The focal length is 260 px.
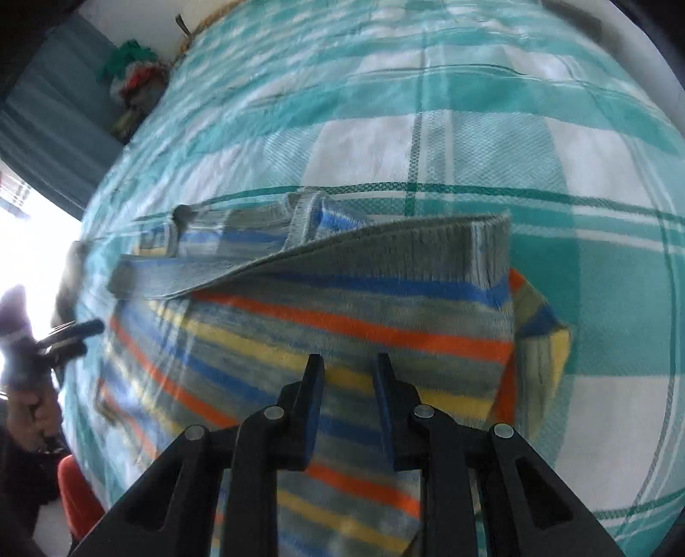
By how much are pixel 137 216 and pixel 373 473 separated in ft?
1.555

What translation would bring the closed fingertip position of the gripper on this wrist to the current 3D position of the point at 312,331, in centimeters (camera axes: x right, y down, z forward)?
(-2.0, -1.7, 0.9)

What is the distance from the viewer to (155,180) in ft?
1.141

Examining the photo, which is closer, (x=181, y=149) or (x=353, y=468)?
(x=353, y=468)

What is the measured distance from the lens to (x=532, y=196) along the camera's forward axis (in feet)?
0.377

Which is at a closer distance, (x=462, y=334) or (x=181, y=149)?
(x=462, y=334)

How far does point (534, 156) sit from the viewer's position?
119 millimetres

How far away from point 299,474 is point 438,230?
0.469ft

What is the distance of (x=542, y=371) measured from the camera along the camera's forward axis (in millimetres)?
92

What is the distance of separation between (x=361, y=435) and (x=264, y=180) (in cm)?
19.8

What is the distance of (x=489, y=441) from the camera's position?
2.51 inches

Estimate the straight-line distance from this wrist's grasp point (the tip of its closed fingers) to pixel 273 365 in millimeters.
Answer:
44

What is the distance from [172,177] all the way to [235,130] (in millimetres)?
132

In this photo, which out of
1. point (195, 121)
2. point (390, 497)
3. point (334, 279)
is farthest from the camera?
point (195, 121)

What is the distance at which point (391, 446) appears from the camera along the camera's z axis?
68 millimetres

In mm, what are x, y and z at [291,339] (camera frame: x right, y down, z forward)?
(-31, 25, 142)

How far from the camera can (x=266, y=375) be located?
141mm

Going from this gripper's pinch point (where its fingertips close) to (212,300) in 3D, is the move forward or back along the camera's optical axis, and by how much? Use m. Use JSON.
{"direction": "forward", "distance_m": 0.045}

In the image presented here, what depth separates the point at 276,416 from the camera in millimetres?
74

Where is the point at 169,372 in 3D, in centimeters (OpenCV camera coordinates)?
(-14.6, 6.4, 17.5)

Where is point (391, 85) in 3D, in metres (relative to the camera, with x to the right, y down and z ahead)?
(0.043, -0.200, 0.192)

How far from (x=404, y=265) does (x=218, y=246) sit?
5.88 inches

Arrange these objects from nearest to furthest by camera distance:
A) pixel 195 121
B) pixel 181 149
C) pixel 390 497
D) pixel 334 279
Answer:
pixel 390 497 → pixel 334 279 → pixel 181 149 → pixel 195 121

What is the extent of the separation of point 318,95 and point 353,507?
35.2 centimetres

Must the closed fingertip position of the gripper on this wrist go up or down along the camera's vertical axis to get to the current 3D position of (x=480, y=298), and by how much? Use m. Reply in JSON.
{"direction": "up", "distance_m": 0.035}

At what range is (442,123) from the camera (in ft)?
0.503

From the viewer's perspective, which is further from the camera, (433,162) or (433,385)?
(433,162)
